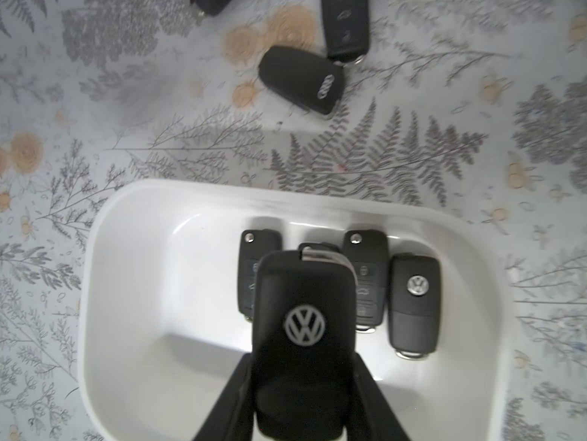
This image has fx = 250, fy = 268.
Distance from the white storage box located at <126, 309> to the car key located at <304, 328>? Round it.
18 cm
Distance from the point at <197, 169> to the point at <310, 141>? Round it.
10 cm
Distance from the point at <100, 303> to the point at <489, 352>? Round it.
24 cm
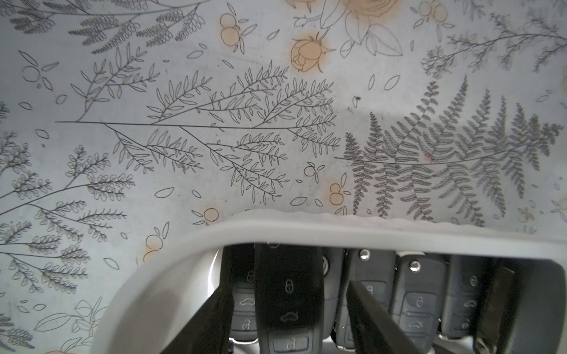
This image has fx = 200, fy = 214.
Distance from the storage box located at <337, 234> to the car key located at <288, 272>? Round it.
4 cm
Distance from the point at <71, 41> to the top key located at <288, 291>? Round it.
17 cm
Distance from the point at <54, 140> to the point at <284, 182>? Round it.
13 cm
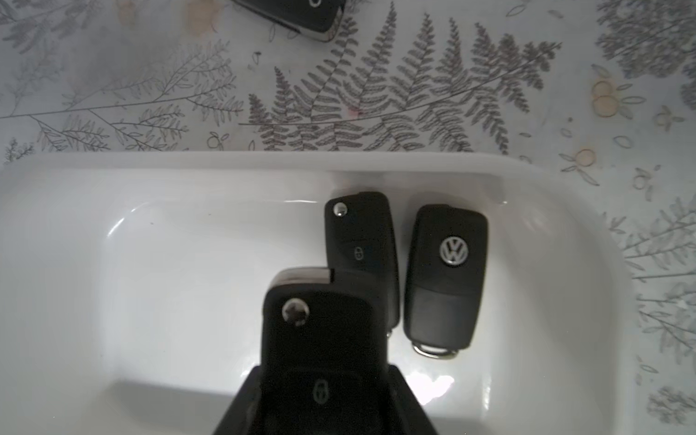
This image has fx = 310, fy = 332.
Distance from the badge fob located at <446, 274> to the button fob located at <361, 245>? Round it.
4 cm
Distance from the point at <275, 146> to the point at <199, 318>? Round it.
10 cm
Distance from the black car key located at <318, 350> to the point at <665, 376>? Round it.
19 cm
